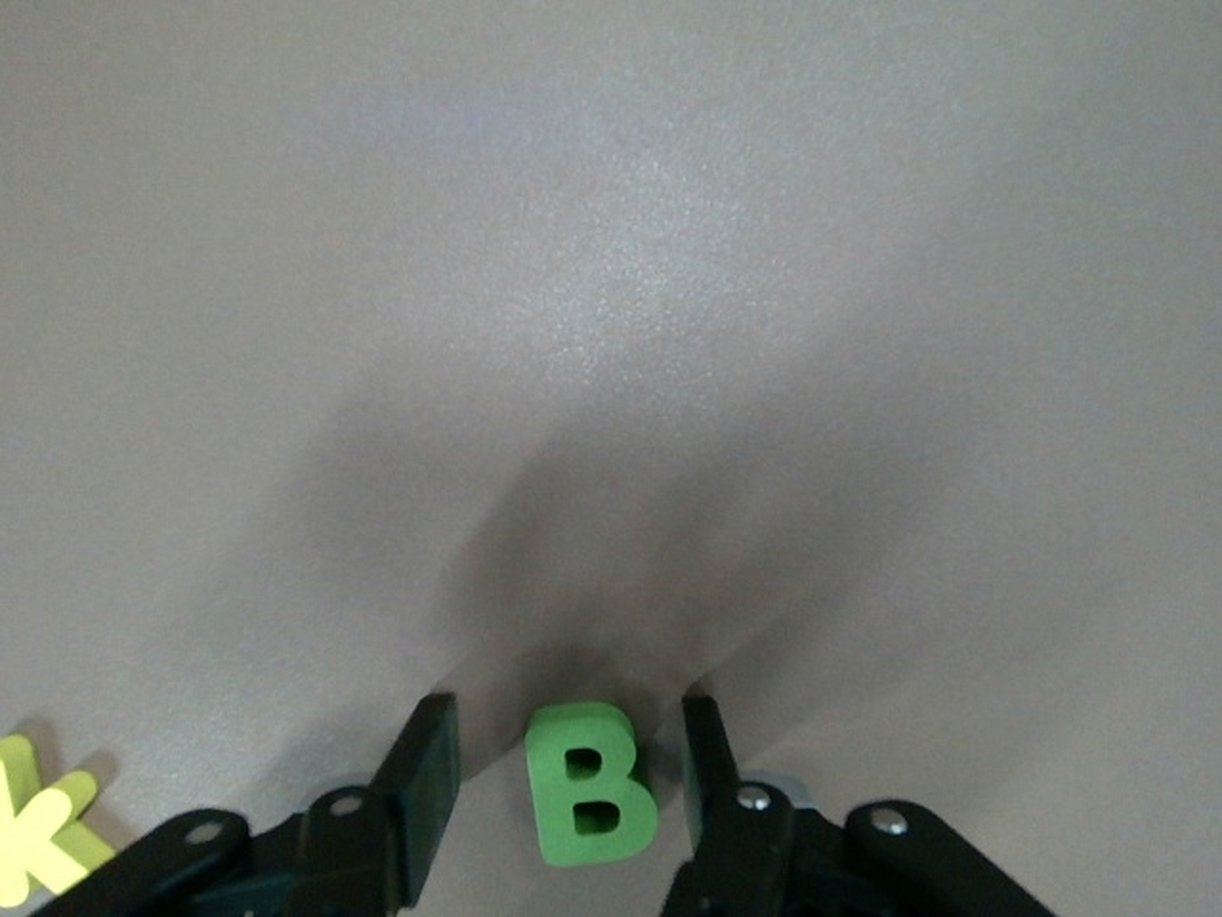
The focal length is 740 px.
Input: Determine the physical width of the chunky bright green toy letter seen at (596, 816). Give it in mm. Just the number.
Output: 20
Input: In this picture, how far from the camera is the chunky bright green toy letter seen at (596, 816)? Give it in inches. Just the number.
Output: 6.0
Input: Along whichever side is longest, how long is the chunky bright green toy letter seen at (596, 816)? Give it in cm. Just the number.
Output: 3.2
